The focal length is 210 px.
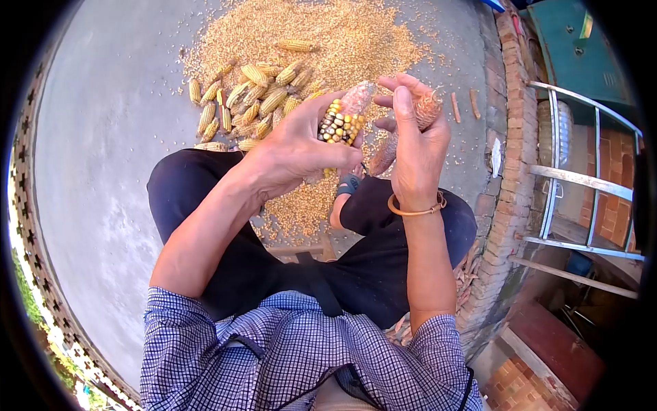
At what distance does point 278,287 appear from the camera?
358 mm

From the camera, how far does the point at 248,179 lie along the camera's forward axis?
0.585ft

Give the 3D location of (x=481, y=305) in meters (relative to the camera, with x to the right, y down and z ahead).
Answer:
(0.921, 0.615, 0.910)

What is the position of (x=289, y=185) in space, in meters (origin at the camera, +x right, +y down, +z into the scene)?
(-0.040, -0.018, 0.208)

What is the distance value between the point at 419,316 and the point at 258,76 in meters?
0.697

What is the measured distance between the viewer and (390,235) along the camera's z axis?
1.265ft

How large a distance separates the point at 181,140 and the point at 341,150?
71.1 cm

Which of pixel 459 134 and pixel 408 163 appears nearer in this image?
pixel 408 163

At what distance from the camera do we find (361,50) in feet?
1.860

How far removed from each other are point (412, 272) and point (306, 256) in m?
0.228

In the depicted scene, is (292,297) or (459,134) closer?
(292,297)

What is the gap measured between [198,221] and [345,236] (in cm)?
63.8

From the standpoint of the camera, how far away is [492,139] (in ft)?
2.554

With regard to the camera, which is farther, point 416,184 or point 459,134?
point 459,134

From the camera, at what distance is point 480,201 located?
33.01 inches

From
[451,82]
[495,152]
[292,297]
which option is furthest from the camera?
[495,152]

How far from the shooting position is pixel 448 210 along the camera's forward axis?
29.9 centimetres

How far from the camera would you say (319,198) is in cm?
73.4

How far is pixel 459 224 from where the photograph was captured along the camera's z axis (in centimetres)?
28.9

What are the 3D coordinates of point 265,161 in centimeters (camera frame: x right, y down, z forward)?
(-5.4, -3.5, 17.0)

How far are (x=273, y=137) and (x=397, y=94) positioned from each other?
0.122m

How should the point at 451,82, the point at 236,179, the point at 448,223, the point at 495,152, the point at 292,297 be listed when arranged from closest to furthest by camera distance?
the point at 236,179
the point at 448,223
the point at 292,297
the point at 451,82
the point at 495,152

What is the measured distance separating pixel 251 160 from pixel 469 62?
1059 mm
